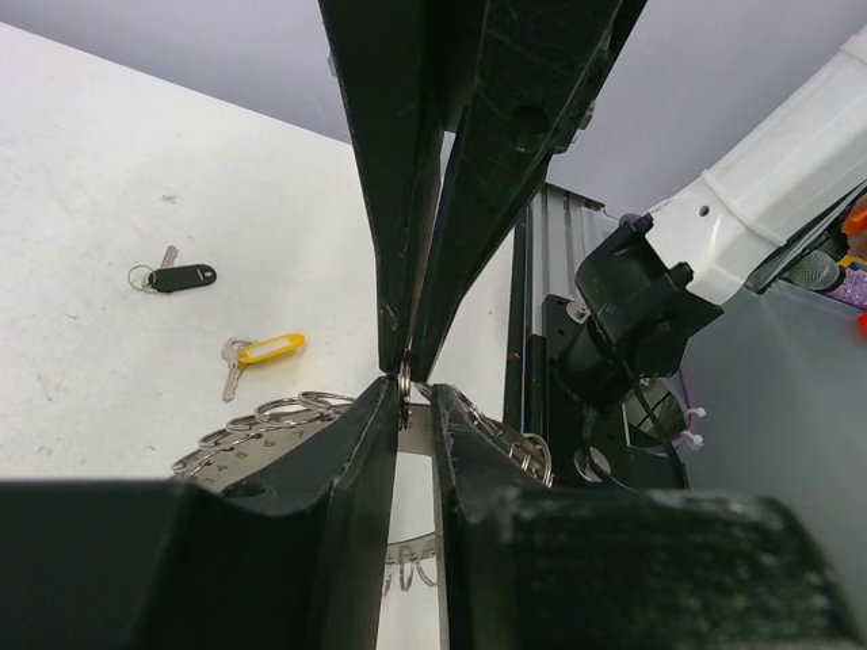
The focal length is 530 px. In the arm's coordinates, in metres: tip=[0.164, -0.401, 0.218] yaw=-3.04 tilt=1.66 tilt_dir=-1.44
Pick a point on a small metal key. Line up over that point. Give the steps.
Small metal key: at (230, 351)
Going straight down, the gripper lands at: (412, 392)
Offset right in the image ≈ -0.087 m
Offset up in the image ≈ 0.161 m
Image right, in the arm's axes = (cos(yaw), sin(yaw)) = (cos(-3.04), sin(-3.04)) = (-0.995, -0.101)
Image up, in the arm's axes = (-sin(yaw), cos(yaw)) = (0.101, -0.995)
Move = offset right * image right + offset up * image up = -0.087 * (-0.995, -0.101) + 0.161 * (0.101, -0.995) = (0.103, -0.151) m
New position = tip + move = (0.164, -0.401) + (0.103, -0.151) = (0.267, -0.552) m
Distance to move = sqrt(0.103^2 + (-0.151)^2) = 0.183 m
Lined up to begin with (within 0.02 m)? 0.183 >= 0.02, so no
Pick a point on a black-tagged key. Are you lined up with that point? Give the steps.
Black-tagged key: at (176, 278)
Going straight down, the gripper lands at: (412, 392)
Offset right in the image ≈ -0.142 m
Offset up in the image ≈ 0.214 m
Image right, in the arm's axes = (cos(yaw), sin(yaw)) = (cos(-3.04), sin(-3.04)) = (-0.995, -0.101)
Image up, in the arm's axes = (-sin(yaw), cos(yaw)) = (0.101, -0.995)
Move = offset right * image right + offset up * image up = -0.142 * (-0.995, -0.101) + 0.214 * (0.101, -0.995) = (0.163, -0.199) m
New position = tip + move = (0.164, -0.401) + (0.163, -0.199) = (0.327, -0.600) m
Distance to move = sqrt(0.163^2 + (-0.199)^2) = 0.257 m
Lined up (within 0.02 m)? 0.257 >= 0.02, so no
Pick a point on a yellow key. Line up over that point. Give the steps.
Yellow key: at (268, 348)
Going straight down, the gripper lands at: (412, 392)
Offset right in the image ≈ -0.061 m
Offset up in the image ≈ 0.159 m
Image right, in the arm's axes = (cos(yaw), sin(yaw)) = (cos(-3.04), sin(-3.04)) = (-0.995, -0.101)
Image up, in the arm's axes = (-sin(yaw), cos(yaw)) = (0.101, -0.995)
Move = offset right * image right + offset up * image up = -0.061 * (-0.995, -0.101) + 0.159 * (0.101, -0.995) = (0.077, -0.152) m
New position = tip + move = (0.164, -0.401) + (0.077, -0.152) = (0.241, -0.553) m
Distance to move = sqrt(0.077^2 + (-0.152)^2) = 0.170 m
Lined up to begin with (within 0.02 m)? 0.170 >= 0.02, so no
